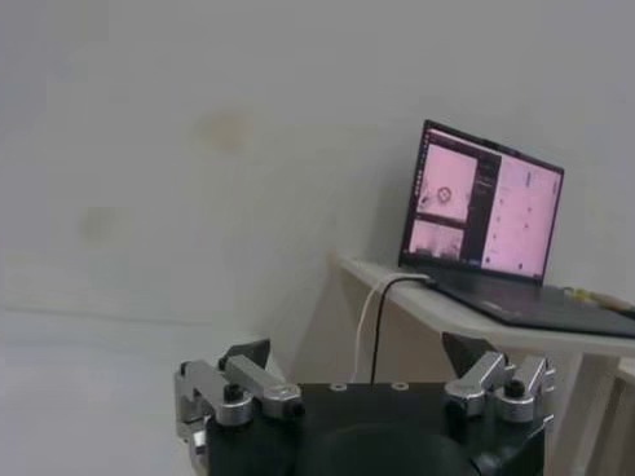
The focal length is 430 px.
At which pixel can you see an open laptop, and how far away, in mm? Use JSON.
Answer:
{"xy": [484, 214], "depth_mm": 770}

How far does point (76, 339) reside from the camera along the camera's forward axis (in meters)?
0.569

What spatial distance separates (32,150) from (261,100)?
1.091 feet

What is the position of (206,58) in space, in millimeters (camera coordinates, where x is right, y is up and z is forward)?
(-169, 273, 662)

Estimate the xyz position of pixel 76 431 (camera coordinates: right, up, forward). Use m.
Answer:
(-0.215, -0.174, 0.387)

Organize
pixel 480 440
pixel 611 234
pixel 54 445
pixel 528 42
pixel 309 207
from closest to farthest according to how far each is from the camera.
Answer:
pixel 480 440, pixel 54 445, pixel 309 207, pixel 528 42, pixel 611 234

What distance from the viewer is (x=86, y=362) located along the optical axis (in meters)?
0.503

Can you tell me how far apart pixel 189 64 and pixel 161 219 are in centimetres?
23.9

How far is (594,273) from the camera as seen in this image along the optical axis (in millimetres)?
1016

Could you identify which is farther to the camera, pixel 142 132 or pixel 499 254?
pixel 499 254

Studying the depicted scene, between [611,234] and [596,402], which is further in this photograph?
[611,234]

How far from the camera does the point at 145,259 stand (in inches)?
26.48

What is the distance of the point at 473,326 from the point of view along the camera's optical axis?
45.8 cm

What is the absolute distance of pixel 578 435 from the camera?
79.5 centimetres

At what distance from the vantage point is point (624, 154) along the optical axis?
0.986 meters

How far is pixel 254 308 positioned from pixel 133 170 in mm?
291

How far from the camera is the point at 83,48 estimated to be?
23.96 inches

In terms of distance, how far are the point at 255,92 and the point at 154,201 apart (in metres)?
0.233
